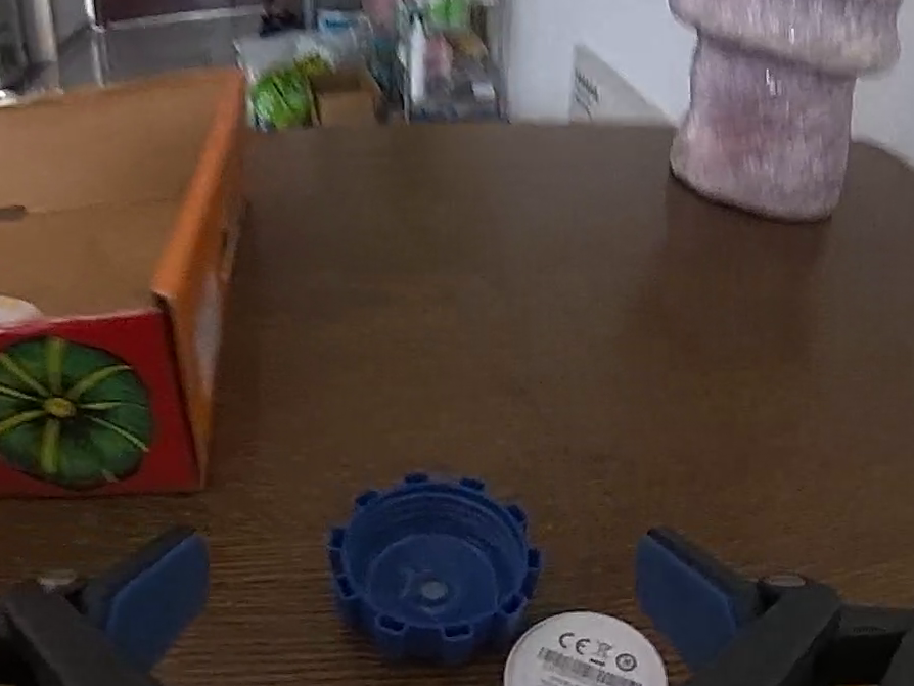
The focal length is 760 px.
[request] Seen from the camera, does the red cardboard box seen at column 96, row 208 have to move closer or farther to get over to the blue cap seen at column 437, row 567?
[reply] Closer
[request] Which way along the image's horizontal axis does the red cardboard box seen at column 96, row 208 need to go to meet the blue cap seen at column 437, row 567? Reply with left or right.
[reply] Right
[request] Does the blue cap seen at column 437, row 567 have a width smaller than 30mm?
[reply] Nope
[request] Against the red cardboard box seen at column 96, row 208, is the blue cap seen at column 437, row 567 down or up in the picture?
[reply] Down
